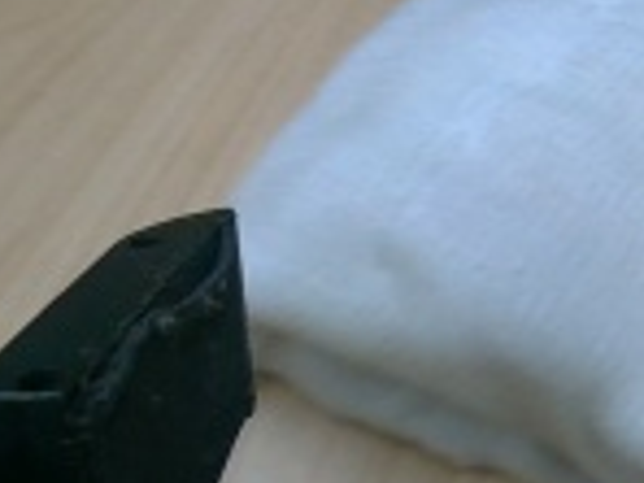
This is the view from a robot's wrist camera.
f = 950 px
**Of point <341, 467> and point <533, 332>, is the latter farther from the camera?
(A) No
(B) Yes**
(A)

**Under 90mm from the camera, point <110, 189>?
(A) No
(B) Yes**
(A)

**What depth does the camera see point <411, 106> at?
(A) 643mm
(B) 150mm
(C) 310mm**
(B)

